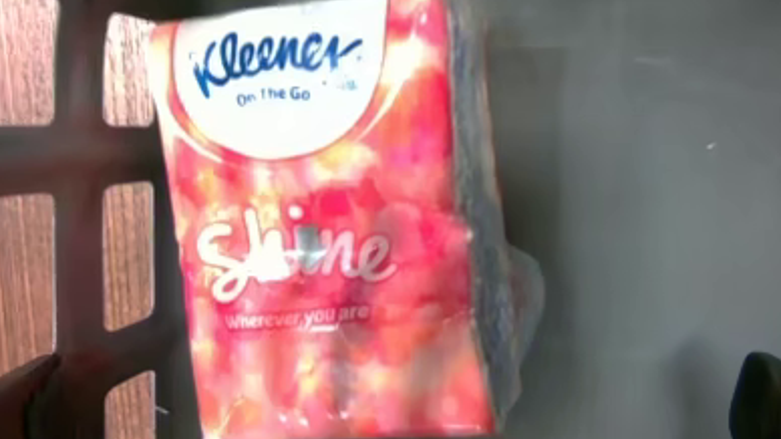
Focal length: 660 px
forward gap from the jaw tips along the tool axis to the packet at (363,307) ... 0.7 centimetres
